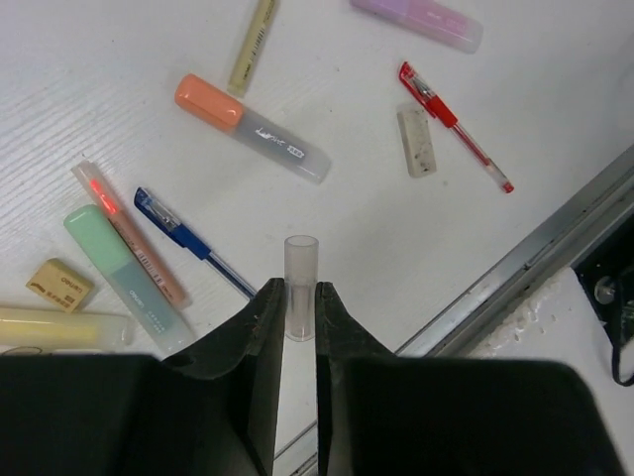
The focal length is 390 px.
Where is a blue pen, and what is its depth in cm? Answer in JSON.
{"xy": [149, 205], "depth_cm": 26.6}
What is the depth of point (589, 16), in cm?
35.6
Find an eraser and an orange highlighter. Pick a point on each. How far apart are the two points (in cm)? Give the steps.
Eraser: pixel (60, 285), depth ≈ 25.1 cm
Orange highlighter: pixel (196, 96), depth ≈ 25.8 cm
Gap in the image plane ≈ 15.3 cm
Depth gap = 25.8 − 25.1 = 0.7 cm
Straight-line distance = √(gap in the image plane² + depth gap²) = √(15.3² + 0.7²) = 15.3 cm
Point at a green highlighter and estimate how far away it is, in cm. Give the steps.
Position in the image: (86, 223)
Opposite edges: (115, 290), (143, 269)
Span in the image = √((143 − 115)² + (290 − 269)²) = 35 px
Actual span ≈ 2.3 cm
Distance = focal length × actual span ÷ span in the image = 390 × 2.3 ÷ 35 = 25.6 cm
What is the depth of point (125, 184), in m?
0.265
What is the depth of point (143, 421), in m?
0.034
